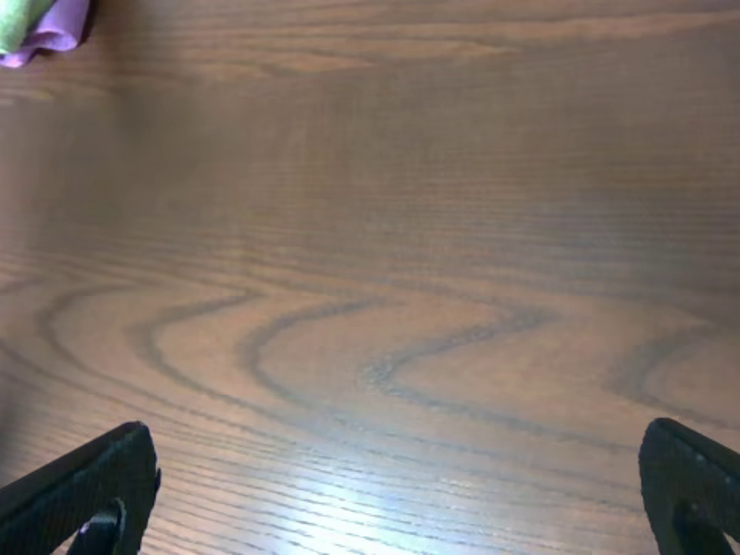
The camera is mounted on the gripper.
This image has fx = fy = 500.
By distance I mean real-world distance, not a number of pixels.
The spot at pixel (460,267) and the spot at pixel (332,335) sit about 3.6in from each other.
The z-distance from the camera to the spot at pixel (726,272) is 9.9in.
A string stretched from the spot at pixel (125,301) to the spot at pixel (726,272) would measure 15.9in.
